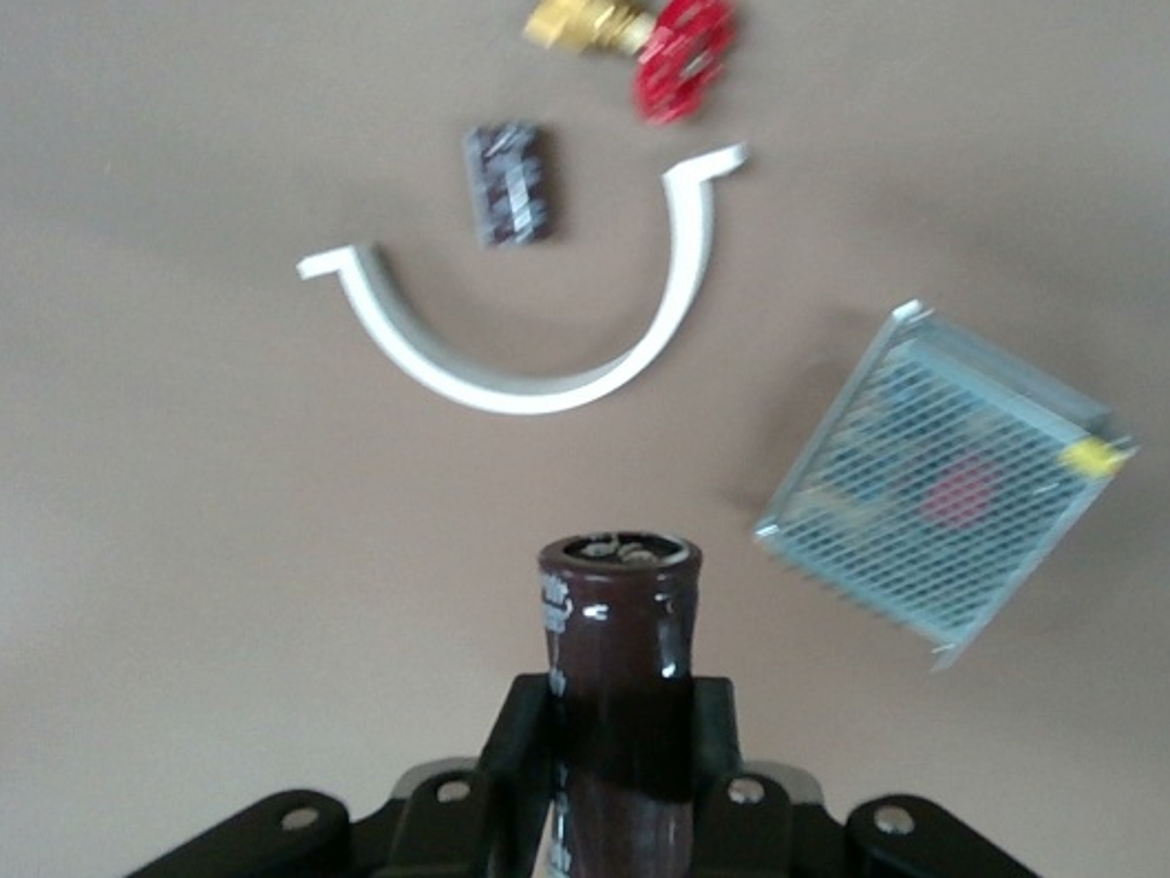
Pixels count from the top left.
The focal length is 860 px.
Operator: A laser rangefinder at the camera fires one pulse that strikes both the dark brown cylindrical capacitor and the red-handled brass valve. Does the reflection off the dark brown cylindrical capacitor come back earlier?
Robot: yes
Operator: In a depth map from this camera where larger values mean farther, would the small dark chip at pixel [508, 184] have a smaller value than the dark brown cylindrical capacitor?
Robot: no
